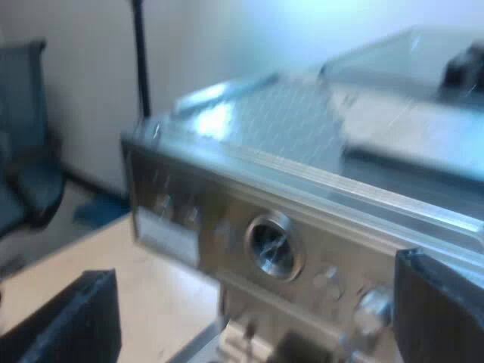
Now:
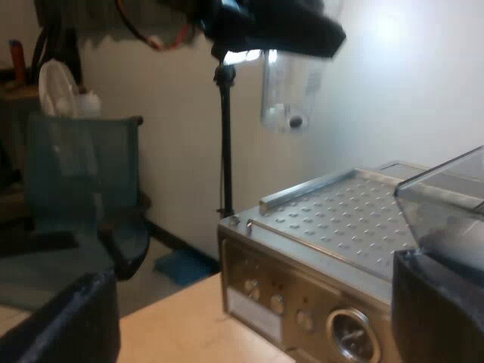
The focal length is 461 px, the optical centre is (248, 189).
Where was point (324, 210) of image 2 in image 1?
[244, 112]
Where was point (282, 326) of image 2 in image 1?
[199, 245]
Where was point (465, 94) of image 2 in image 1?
[388, 10]
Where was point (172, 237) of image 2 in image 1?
[93, 181]
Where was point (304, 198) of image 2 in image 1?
[222, 102]
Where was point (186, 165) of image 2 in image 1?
[101, 102]
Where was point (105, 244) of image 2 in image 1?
[12, 188]
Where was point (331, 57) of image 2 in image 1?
out of view
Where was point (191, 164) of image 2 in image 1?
[107, 100]
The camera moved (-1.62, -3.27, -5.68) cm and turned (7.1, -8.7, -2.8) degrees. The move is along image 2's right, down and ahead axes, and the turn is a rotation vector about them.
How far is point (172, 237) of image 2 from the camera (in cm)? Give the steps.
Match in image 1: (93, 181)
Lens distortion: small
Corrected for the turn = (93, 181) rotated by (-7.1, 8.7, 2.8) degrees = (166, 232)
Parallax in x = 166 - 172 = -6 px, too small to triangulate
Depth by eye: about 252.4 cm
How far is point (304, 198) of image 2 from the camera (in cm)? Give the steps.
Match in image 1: (222, 102)
Lens distortion: small
Corrected for the turn = (222, 102) rotated by (-7.1, 8.7, 2.8) degrees = (295, 161)
Parallax in y = 161 - 198 = -37 px
Pixels from centre = 161 - 189 = -28 px
Depth = (focal length * move down - pixels from centre * move ahead) / parallax = (461 * (-3.27) - (-28) * (-5.68)) / (-37) = (-1507.47 - 159.04) / (-37) = -1666.51 / (-37) = 45.0 cm
